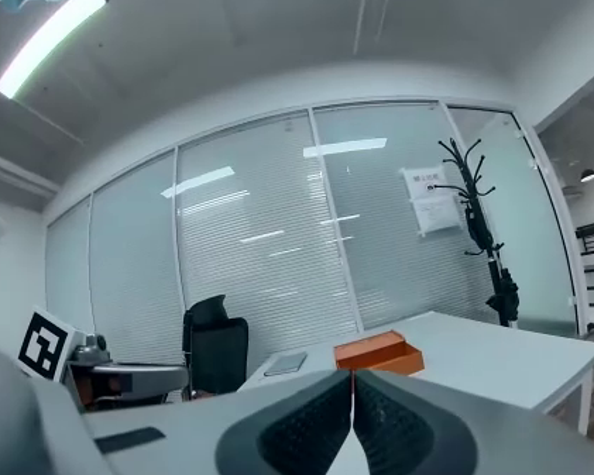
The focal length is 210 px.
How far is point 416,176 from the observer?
129.8 centimetres

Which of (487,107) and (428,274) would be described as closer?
(428,274)

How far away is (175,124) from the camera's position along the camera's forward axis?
1821mm

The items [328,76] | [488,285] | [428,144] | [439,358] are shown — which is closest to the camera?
[439,358]

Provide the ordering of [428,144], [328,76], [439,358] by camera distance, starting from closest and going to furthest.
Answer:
[439,358]
[428,144]
[328,76]

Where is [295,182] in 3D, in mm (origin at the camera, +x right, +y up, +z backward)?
(-16, 367, -1433)

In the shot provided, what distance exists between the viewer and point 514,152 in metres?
1.281

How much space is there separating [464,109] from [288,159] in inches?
66.77

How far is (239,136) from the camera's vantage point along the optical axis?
1621 mm

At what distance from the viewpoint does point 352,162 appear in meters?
1.409

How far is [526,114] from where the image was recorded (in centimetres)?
124.4

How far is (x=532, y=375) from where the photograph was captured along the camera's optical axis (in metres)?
0.207

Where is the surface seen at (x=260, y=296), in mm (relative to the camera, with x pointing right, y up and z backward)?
(-232, -357, -1295)

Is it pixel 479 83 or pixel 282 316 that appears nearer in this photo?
pixel 282 316

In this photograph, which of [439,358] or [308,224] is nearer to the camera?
[439,358]

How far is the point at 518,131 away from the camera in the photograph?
1.313m

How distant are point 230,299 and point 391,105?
6.140 ft

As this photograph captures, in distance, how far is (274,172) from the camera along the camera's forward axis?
1479 millimetres

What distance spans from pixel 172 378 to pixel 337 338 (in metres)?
1.073

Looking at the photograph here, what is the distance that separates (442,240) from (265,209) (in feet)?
3.883

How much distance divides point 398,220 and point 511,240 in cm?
101.0

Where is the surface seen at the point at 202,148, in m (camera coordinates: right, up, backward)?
(-0.762, 0.700, -1.658)

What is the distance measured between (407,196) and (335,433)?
145.4cm
